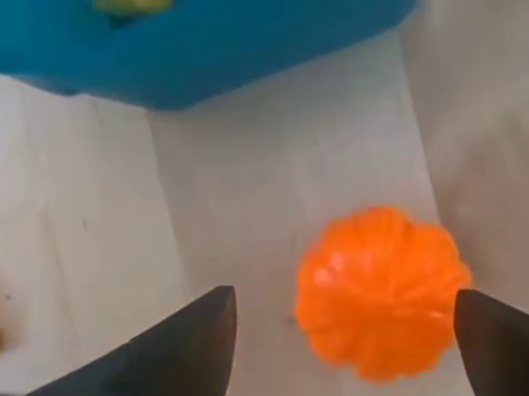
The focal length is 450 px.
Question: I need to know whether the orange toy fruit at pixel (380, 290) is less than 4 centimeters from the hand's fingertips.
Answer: Yes.

